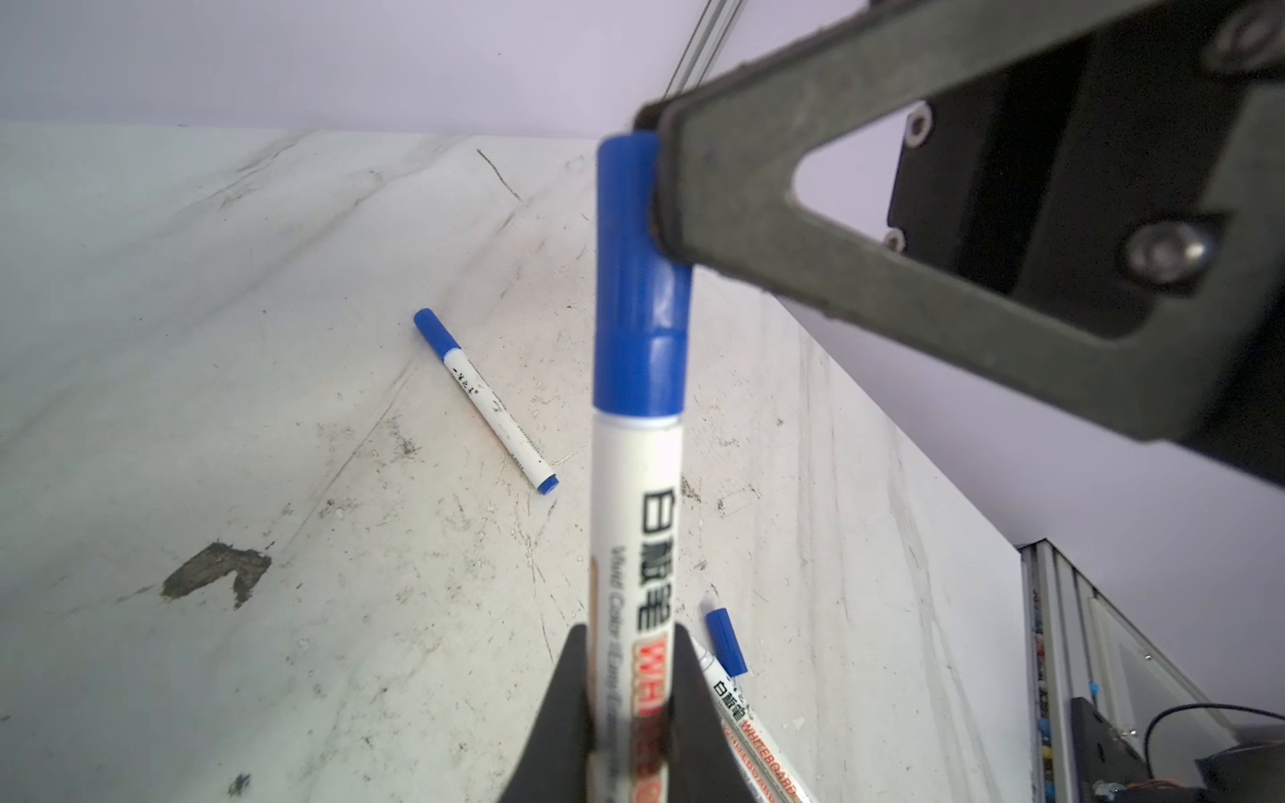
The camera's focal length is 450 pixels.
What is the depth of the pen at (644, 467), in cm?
6.5
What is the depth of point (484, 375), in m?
0.302
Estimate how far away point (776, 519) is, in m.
0.362
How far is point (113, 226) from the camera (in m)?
0.240
